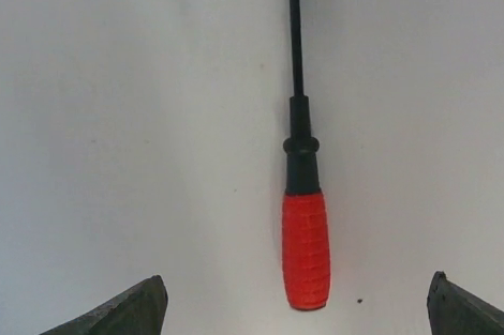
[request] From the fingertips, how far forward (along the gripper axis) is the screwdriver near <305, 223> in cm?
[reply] 5.4 cm from the fingertips.
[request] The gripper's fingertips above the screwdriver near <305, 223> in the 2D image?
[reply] No.
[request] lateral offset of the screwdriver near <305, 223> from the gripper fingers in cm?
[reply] 0.4 cm right to line up with the screwdriver near <305, 223>.
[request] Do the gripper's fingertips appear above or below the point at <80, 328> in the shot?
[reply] The gripper's fingertips appear above the point at <80, 328> in the shot.
